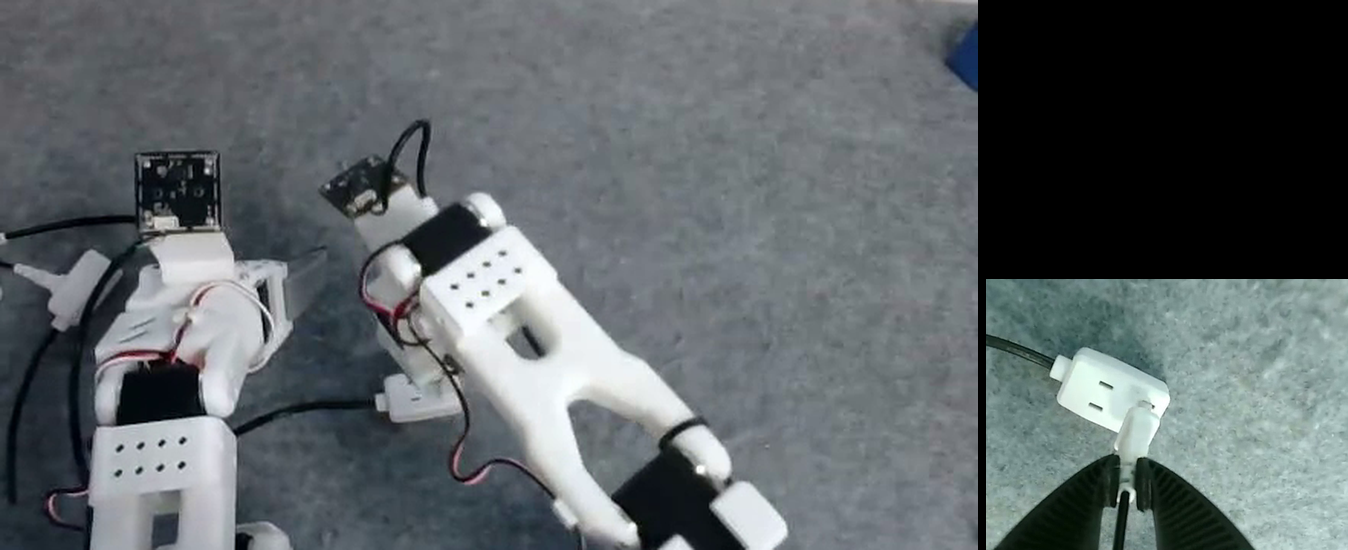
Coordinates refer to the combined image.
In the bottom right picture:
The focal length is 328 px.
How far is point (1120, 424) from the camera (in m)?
0.156
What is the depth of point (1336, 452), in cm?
18.0
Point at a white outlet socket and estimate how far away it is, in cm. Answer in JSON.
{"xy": [1110, 390], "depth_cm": 14.9}
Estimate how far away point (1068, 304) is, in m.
0.149
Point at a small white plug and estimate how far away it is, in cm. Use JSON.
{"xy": [1137, 431], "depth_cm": 13.0}
